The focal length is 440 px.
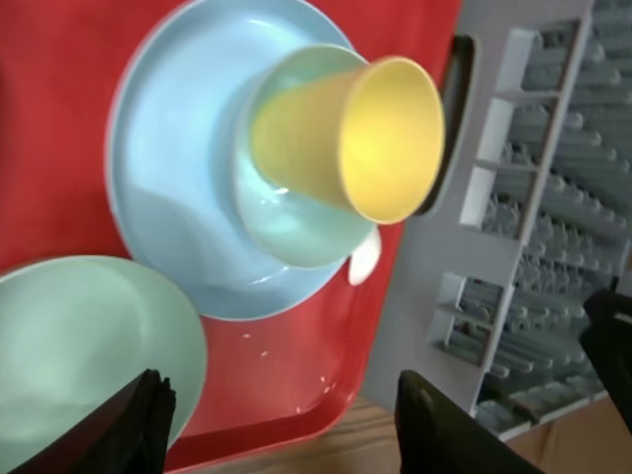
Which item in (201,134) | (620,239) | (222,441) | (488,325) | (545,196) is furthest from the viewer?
(620,239)

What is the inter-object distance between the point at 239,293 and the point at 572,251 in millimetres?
499

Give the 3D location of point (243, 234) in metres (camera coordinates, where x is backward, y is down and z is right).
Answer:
(-0.263, -0.002, -0.045)

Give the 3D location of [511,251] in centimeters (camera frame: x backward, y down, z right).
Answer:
(-31.3, 1.0, 13.6)

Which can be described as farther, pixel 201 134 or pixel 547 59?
pixel 547 59

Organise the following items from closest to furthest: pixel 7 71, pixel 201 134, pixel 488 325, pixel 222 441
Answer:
pixel 7 71 → pixel 201 134 → pixel 222 441 → pixel 488 325

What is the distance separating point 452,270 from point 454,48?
180 millimetres

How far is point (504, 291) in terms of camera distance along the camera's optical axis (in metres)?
0.313

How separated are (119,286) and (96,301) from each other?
13mm

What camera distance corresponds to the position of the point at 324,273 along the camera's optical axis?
296mm

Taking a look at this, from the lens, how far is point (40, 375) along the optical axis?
0.665ft

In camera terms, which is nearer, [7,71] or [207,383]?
[7,71]

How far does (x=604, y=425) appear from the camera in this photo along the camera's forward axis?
766mm

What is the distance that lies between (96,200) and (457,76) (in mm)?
290

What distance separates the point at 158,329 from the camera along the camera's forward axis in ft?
0.755

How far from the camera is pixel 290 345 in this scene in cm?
31.8

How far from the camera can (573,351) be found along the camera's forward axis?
501 mm

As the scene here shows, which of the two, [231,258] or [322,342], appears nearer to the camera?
[231,258]

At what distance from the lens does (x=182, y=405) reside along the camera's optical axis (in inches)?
8.38

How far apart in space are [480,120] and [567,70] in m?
0.062

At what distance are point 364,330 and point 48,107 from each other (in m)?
0.272

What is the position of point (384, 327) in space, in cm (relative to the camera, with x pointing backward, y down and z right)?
(-37.4, 7.7, 5.7)

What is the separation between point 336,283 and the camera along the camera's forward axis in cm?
33.6
